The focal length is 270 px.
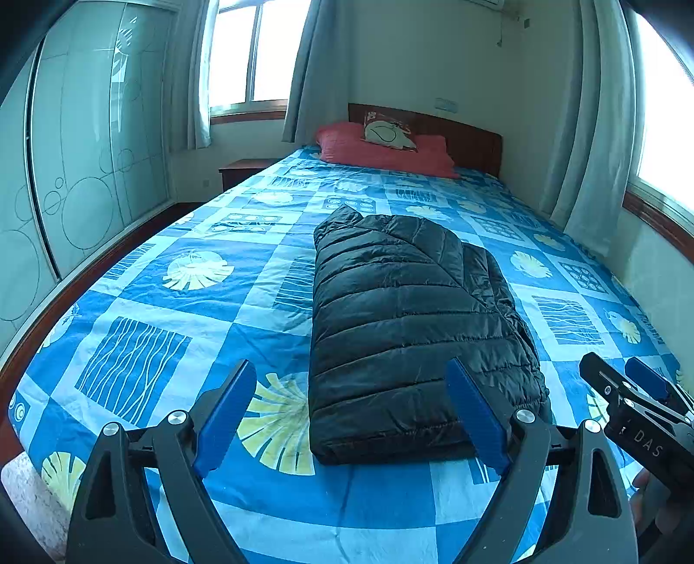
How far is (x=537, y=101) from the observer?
954 millimetres

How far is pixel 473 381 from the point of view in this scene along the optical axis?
90 mm

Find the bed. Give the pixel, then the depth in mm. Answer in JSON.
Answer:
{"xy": [182, 329], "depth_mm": 296}

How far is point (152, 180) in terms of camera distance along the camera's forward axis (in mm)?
1666

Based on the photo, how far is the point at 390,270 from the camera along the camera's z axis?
0.931 feet

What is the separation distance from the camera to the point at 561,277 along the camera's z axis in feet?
1.83

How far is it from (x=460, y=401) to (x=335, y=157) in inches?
58.77

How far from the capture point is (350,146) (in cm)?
135.9

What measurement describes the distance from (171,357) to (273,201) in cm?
60.8

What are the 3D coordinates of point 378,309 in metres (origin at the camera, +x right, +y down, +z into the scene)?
(0.027, 0.019, 0.246)

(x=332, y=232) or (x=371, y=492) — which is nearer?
(x=371, y=492)

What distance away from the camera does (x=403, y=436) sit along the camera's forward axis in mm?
165

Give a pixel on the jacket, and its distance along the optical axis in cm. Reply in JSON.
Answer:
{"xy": [412, 326], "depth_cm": 22.6}

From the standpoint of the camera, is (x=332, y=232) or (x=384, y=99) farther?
(x=384, y=99)

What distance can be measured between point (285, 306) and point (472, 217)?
0.74 meters

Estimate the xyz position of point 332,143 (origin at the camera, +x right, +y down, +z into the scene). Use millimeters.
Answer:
(-100, -861, 1393)

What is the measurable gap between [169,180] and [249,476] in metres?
2.57

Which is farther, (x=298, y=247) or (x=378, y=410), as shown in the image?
(x=298, y=247)

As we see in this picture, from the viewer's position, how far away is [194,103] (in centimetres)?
142.8
